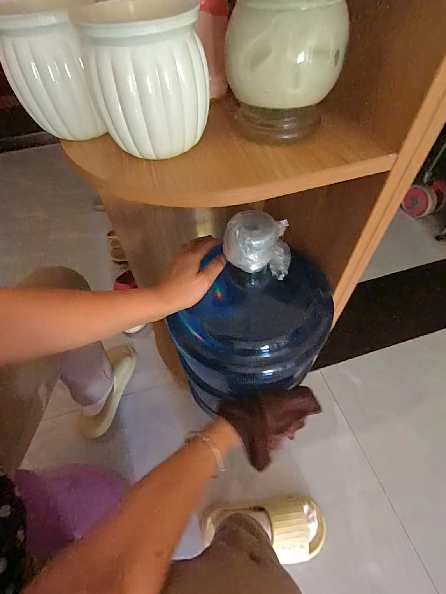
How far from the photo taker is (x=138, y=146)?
10.89 inches

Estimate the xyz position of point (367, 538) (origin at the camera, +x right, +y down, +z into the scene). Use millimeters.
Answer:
(304, 510, 653)

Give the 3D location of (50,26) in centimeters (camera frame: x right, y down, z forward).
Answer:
(-14.8, -23.2, 23.2)

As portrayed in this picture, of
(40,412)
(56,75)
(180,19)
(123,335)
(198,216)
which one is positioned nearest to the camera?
(180,19)

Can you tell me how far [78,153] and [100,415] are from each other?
0.628m

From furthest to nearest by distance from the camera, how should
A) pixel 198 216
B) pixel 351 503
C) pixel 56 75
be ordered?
pixel 351 503 > pixel 198 216 > pixel 56 75

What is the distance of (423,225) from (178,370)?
42.73 inches

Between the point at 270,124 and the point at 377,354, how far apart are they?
2.526 ft

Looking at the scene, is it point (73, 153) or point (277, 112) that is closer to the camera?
point (277, 112)

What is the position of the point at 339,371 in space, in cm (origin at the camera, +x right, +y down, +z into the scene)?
(32.5, 20.7, 83.6)

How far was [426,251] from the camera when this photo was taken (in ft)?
3.760

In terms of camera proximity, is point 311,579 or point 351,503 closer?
point 311,579

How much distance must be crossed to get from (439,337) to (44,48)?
1.068 metres

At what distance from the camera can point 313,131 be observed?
0.970ft

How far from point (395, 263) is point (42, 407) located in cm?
129.2

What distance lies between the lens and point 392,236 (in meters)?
1.224

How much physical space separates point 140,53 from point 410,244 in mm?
1272

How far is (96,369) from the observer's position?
0.634 meters

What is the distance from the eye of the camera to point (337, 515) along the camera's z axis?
697 mm

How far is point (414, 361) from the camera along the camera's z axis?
2.842ft

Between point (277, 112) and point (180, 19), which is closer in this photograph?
point (180, 19)

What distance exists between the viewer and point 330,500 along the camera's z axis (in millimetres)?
720

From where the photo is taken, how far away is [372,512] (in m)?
0.677
